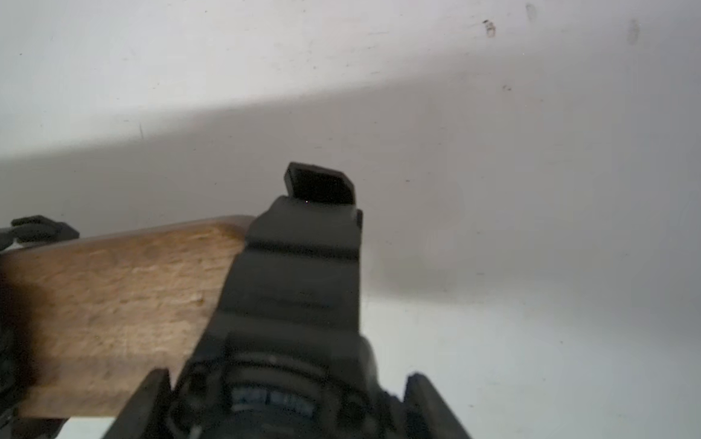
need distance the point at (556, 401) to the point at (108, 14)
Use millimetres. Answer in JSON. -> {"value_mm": 297}
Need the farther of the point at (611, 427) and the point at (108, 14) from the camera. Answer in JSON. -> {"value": "point at (108, 14)"}
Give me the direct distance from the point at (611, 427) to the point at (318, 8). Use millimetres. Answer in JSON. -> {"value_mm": 204}
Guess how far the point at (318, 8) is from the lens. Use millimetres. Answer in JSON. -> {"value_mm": 204}
